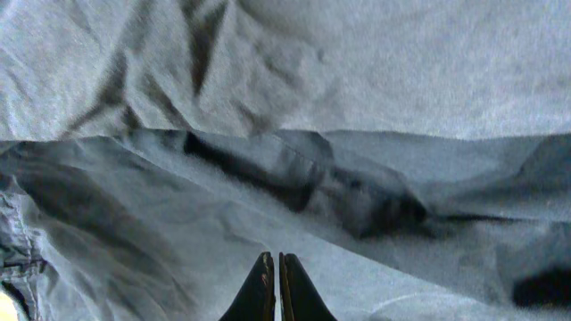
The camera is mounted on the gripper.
Please tell me the depth of the surface at column 288, row 298 as seen from the camera. Answer in millimetres. Digits only. 64
Give me the range from the camera to the surface at column 235, row 306. Answer in millimetres. Digits only. 60
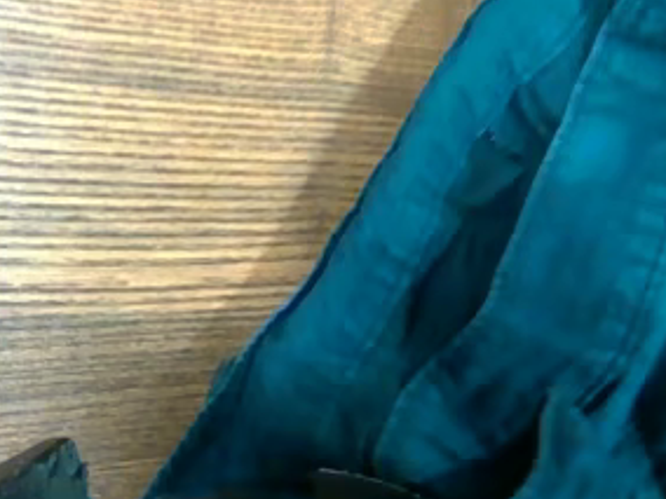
Please tell me the depth of the surface at column 505, row 429 as seen from the camera. Answer in millimetres. Digits only. 193
Give me the range from the camera to the surface at column 505, row 38. Answer in millimetres. Digits only. 189
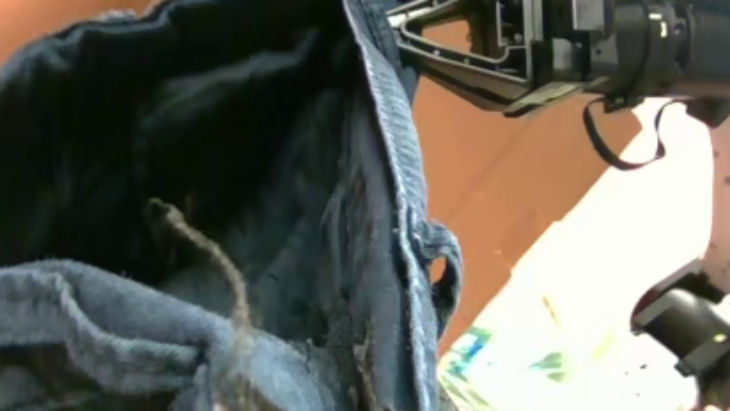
Please tell me the depth of the surface at column 475, row 255 as seen from the camera. Answer in millimetres. Digits only. 967
Give me the range from the camera to the surface at column 541, row 66. Answer in millimetres. Digits only. 269
